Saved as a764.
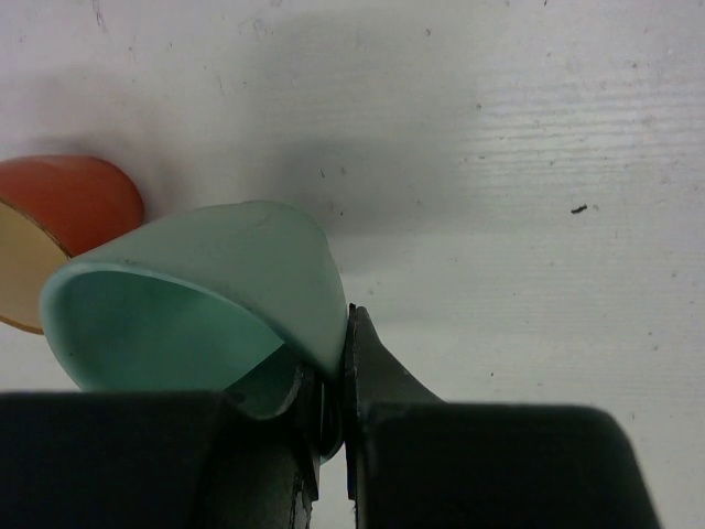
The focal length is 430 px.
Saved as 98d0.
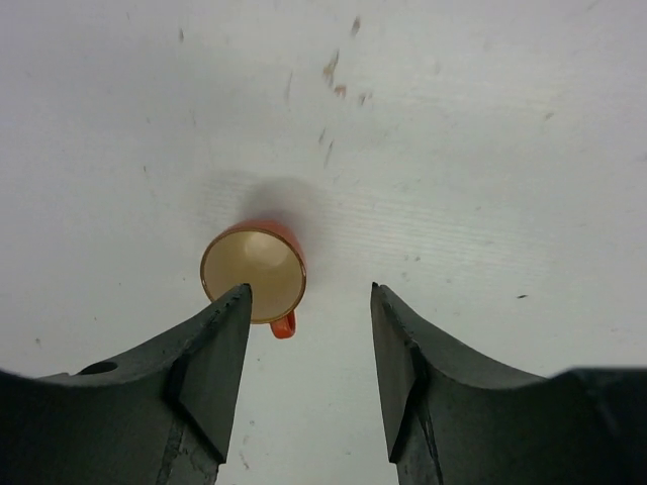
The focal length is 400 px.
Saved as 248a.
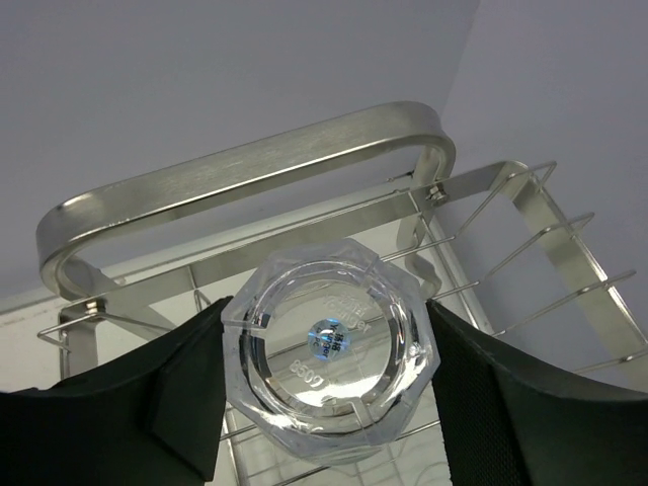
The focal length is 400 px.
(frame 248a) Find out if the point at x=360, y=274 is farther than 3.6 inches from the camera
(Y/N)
Y.
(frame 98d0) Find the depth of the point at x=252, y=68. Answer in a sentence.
Relative to the camera, the point at x=252, y=68 sits at a depth of 9.3 inches.
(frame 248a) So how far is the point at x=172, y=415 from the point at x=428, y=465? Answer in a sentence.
The Euclidean distance from the point at x=172, y=415 to the point at x=428, y=465 measures 16.9 inches.
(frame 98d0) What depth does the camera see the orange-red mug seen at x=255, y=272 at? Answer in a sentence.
The depth of the orange-red mug seen at x=255, y=272 is 10.9 inches.
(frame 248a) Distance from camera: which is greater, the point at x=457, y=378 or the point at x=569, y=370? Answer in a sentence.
Checking the point at x=457, y=378 against the point at x=569, y=370, the farther from the camera turns out to be the point at x=569, y=370.
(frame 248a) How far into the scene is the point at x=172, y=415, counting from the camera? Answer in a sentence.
In camera coordinates, the point at x=172, y=415 has a depth of 3.5 inches.
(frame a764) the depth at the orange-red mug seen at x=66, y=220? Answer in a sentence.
The camera sees the orange-red mug seen at x=66, y=220 at a depth of 5.5 inches.
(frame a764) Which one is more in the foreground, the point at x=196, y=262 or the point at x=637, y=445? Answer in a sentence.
Measured from the camera, the closer of the point at x=196, y=262 and the point at x=637, y=445 is the point at x=196, y=262.
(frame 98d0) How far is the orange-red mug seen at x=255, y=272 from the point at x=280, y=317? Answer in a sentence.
In the real scene, the orange-red mug seen at x=255, y=272 and the point at x=280, y=317 are separated by 2.0 inches, point to point.
